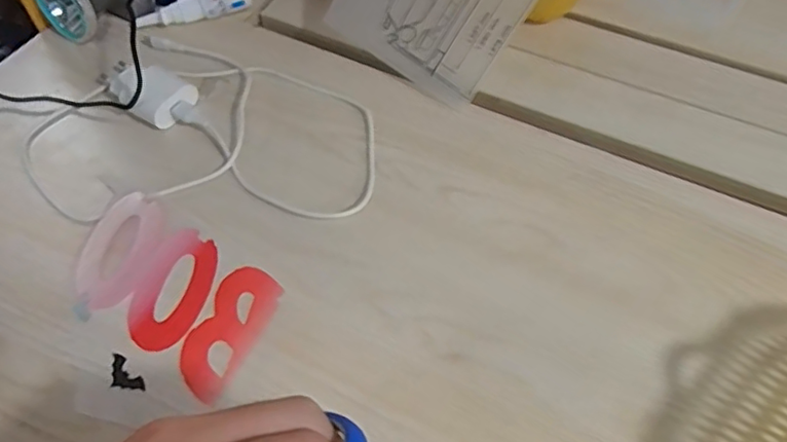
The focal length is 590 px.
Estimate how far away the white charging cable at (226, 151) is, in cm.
44.3
